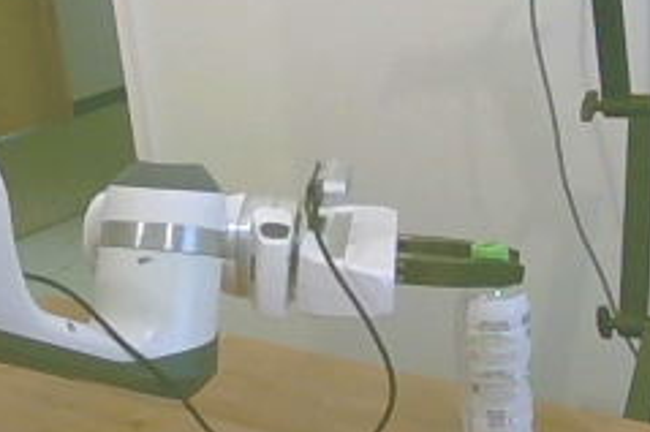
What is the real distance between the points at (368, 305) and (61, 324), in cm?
22.4
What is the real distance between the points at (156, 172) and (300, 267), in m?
0.128
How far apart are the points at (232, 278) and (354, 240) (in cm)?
10.2
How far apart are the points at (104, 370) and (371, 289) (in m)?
0.201
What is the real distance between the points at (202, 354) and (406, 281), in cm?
17.7
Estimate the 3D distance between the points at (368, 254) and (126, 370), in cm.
20.7
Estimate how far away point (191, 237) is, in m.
0.776
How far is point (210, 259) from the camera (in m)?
0.786
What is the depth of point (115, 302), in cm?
77.6
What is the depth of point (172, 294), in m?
0.768
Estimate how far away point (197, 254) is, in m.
0.778
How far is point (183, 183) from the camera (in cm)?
78.0
